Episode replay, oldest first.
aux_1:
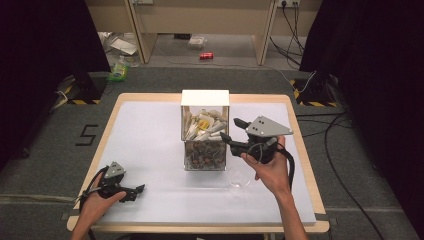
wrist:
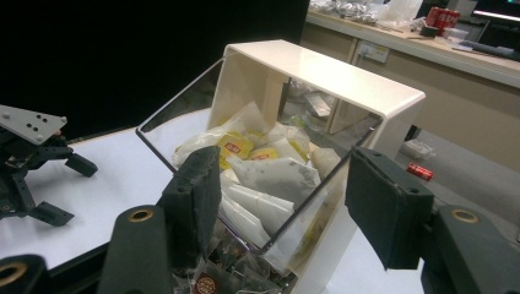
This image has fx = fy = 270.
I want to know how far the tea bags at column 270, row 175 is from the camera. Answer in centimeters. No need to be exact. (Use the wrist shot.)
15
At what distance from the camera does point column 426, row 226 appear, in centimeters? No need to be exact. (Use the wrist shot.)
7
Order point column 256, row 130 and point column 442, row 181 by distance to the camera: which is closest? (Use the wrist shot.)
point column 256, row 130
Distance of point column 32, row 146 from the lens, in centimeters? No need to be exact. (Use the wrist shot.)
31
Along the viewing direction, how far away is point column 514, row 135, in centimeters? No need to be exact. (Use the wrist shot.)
119
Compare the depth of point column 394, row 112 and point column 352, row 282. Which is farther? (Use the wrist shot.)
point column 352, row 282
